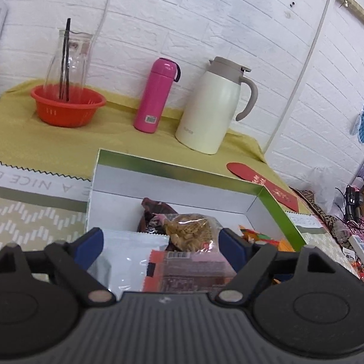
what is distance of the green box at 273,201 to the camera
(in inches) 13.1 in
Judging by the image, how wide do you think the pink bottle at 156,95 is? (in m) 0.063 m
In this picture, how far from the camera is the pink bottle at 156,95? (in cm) 53.2 cm
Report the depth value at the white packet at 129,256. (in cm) 19.1 cm
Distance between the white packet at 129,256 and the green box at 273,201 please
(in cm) 25.4 cm
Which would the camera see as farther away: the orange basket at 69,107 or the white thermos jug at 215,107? The white thermos jug
